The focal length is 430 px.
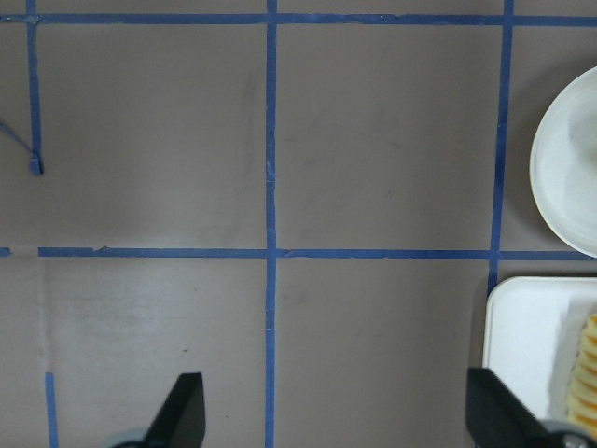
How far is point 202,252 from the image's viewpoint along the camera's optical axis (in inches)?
18.24

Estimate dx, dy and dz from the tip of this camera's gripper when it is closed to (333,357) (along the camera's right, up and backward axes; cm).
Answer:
(2.2, -9.2, -31.9)

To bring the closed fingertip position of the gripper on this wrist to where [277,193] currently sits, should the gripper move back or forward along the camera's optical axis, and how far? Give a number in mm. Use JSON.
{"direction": "forward", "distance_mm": 296}

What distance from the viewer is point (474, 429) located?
0.140 meters

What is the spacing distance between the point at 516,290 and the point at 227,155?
0.342 m

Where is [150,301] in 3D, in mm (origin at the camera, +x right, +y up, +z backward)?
(-167, -87, -470)

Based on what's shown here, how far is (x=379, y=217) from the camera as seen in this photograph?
0.458 m

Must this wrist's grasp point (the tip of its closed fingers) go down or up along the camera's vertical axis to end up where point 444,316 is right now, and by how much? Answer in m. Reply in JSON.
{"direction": "down", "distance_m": 0.045}

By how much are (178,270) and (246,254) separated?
76 millimetres

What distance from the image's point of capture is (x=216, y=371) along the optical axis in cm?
48.1

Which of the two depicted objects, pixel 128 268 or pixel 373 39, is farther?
pixel 128 268

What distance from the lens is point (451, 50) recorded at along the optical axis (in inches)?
17.19

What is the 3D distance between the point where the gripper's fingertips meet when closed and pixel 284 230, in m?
0.307

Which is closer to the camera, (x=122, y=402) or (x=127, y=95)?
(x=127, y=95)

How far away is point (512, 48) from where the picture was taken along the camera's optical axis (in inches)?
17.17

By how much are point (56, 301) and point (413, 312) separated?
39.1 centimetres

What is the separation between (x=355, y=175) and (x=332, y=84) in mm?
96

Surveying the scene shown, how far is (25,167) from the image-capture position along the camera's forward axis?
0.452m

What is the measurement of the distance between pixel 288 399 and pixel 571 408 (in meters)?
0.310

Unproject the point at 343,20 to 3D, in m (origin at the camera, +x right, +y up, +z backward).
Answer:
(0.040, 0.202, -0.433)

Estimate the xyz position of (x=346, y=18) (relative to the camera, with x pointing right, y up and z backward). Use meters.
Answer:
(0.043, 0.204, -0.432)

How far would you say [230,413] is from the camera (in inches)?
19.16

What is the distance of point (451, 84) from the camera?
441mm

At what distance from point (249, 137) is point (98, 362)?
0.300 meters
